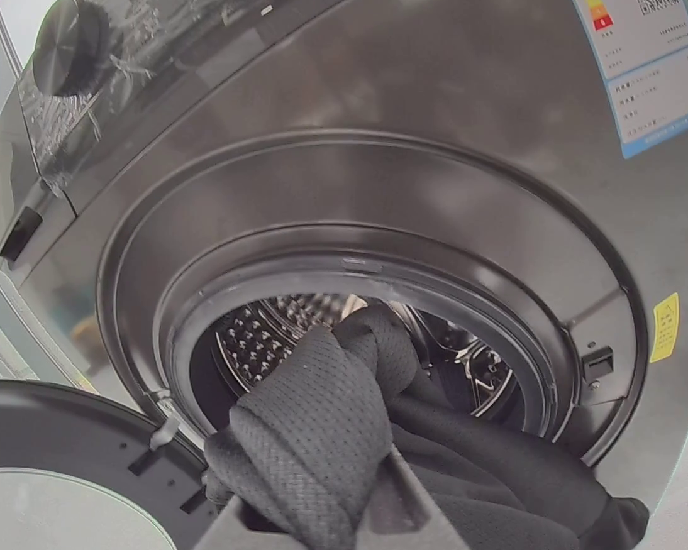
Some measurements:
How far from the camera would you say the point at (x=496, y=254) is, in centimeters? Around 16.3 centimeters.
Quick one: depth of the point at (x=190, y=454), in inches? Around 12.5 inches.
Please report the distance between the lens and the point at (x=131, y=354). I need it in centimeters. Around 27.2 centimeters.
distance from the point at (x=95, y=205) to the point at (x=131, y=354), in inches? Around 6.2 inches.
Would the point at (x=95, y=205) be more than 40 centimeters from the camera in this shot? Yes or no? No.
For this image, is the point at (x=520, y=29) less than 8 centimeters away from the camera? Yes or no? No.
